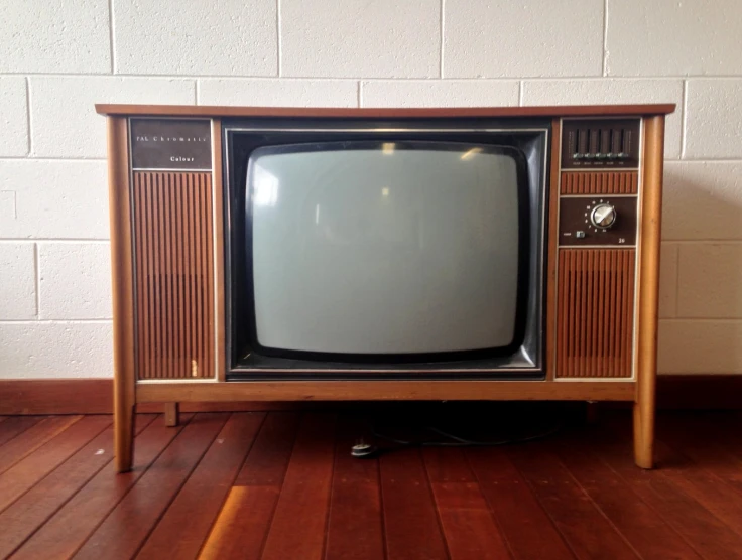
How much distance separates the camera from the wooden television cabinet (cm)? -> 116.3 cm
How far is the vintage television set from me, looking through this camera (cm)? -> 117.5 cm
Depth of the brand nameplate from the viewer (cm)? -> 114.8 cm
What distance is the wooden cabinet edge molding from the camera at (cm)? -> 113.9 cm
Which has the lower depth value, the surface at (399, 328) or the surface at (46, 226)? -> the surface at (399, 328)
What distance is there between the surface at (450, 136) and the wooden television cabinet at pixel (572, 262) (cm)? -> 33.1 cm
Find the distance between the surface at (577, 246) and the camera. Answer in cm. -> 116.0 cm
Estimate the distance from the camera to the surface at (450, 136). Answer in cm. -> 116.8 cm
